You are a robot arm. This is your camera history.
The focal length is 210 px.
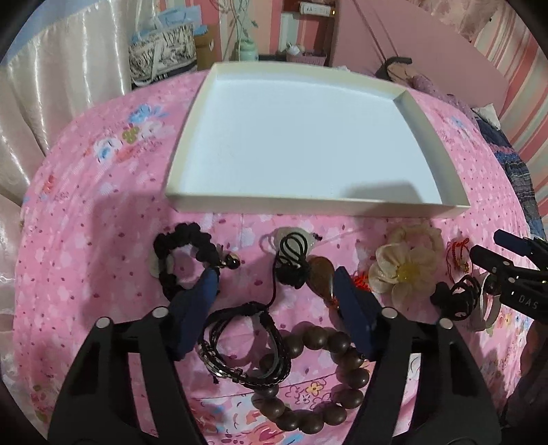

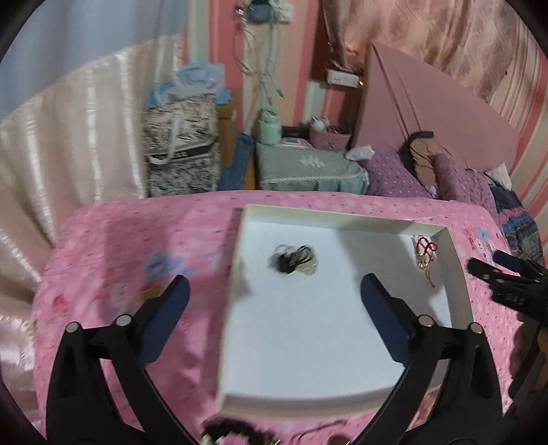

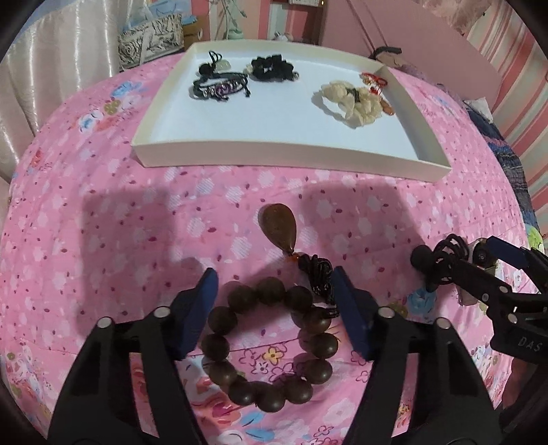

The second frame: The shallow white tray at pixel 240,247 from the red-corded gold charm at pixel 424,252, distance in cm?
27.7 centimetres.
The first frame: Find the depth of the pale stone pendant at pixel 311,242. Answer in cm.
17.8 centimetres.
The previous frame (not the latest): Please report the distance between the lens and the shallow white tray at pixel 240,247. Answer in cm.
23.6 centimetres.
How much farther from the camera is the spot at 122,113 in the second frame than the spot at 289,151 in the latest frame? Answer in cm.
14.2 centimetres.
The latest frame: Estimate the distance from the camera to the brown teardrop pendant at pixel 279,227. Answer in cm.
15.4 centimetres.
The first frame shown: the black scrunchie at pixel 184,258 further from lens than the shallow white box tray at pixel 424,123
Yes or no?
No.
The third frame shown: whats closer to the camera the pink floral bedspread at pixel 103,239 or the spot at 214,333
The spot at 214,333.
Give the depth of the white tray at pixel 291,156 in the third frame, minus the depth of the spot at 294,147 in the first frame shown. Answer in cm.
-5.1 centimetres.
